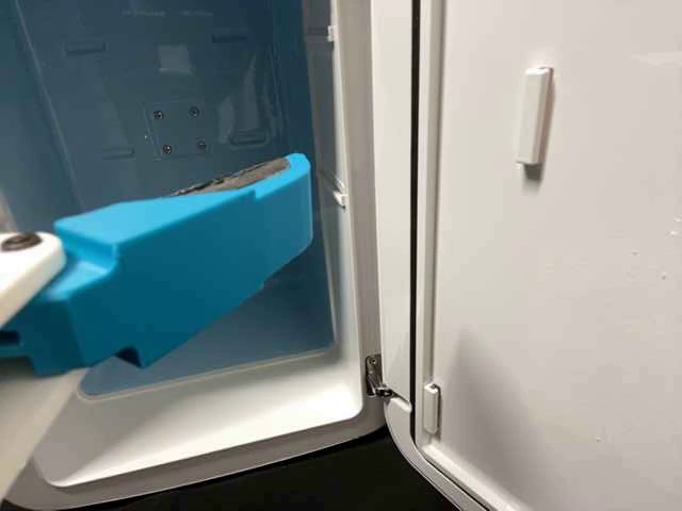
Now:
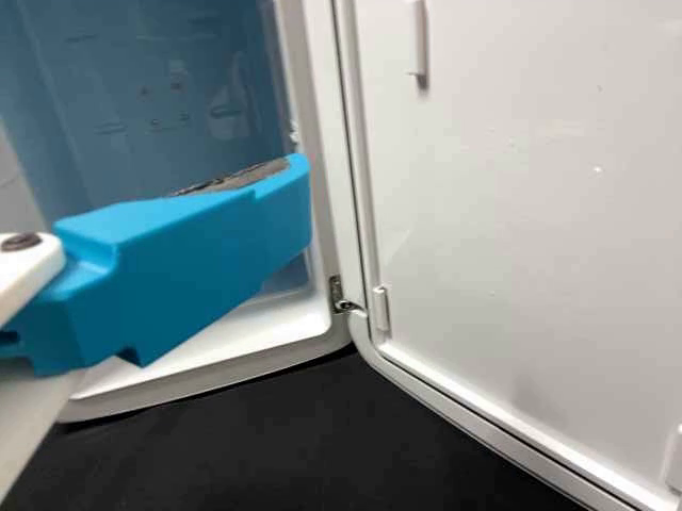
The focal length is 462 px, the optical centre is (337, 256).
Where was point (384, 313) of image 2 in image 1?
[434, 415]
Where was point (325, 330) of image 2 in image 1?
[355, 414]
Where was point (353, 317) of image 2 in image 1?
[391, 406]
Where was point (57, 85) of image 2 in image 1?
[57, 104]
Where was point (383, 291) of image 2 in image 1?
[436, 390]
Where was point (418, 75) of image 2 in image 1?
[528, 165]
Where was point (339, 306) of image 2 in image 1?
[375, 391]
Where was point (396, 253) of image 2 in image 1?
[462, 356]
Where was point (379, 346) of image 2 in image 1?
[424, 448]
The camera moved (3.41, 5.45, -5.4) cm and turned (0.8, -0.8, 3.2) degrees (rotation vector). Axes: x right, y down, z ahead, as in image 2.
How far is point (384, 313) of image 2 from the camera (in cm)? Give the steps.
Match in image 1: (434, 415)
Lens distortion: small
With the camera's turn undone = (434, 415) rotated by (-0.8, 0.8, -3.2) degrees = (450, 417)
Disparity in y = 417 - 313 = 104 px
Pixels from centre = 417 - 256 = 161 px
Depth = (focal length * move down - pixels from centre * move ahead) / disparity = (462 * 5.45 - 161 * (-5.4)) / 104 = (2517.9 - (-869.4)) / 104 = 3387.3 / 104 = 32.6 cm
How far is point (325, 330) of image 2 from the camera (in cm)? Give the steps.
Match in image 1: (355, 414)
Lens distortion: small
With the camera's turn undone = (355, 414) rotated by (-0.8, 0.8, -3.2) degrees = (371, 420)
Disparity in y = 420 - 330 = 90 px
Pixels from centre = 420 - 256 = 164 px
Depth = (focal length * move down - pixels from centre * move ahead) / disparity = (462 * 5.45 - 164 * (-5.4)) / 90 = (2517.9 - (-885.6)) / 90 = 3403.5 / 90 = 37.8 cm
